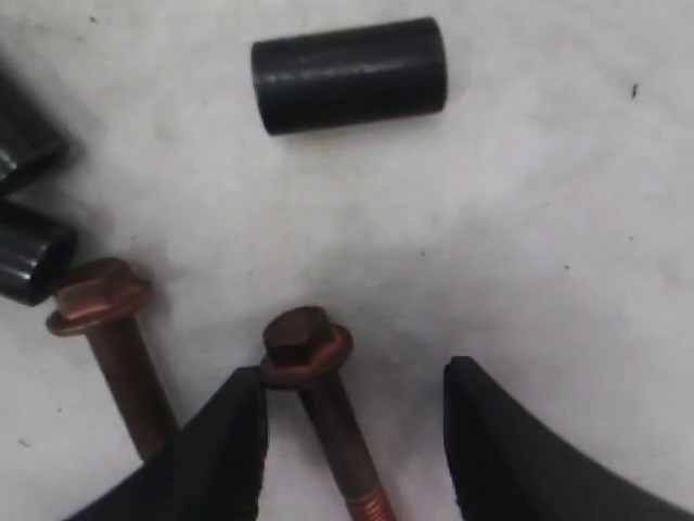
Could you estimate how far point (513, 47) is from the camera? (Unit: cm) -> approx. 10 cm
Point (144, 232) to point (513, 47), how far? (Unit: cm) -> approx. 8 cm
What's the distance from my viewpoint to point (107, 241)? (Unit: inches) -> approx. 4 in
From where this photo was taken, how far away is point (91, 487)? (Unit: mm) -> approx. 126 mm
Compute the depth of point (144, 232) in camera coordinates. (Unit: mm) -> approx. 109 mm
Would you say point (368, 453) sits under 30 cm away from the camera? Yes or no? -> yes
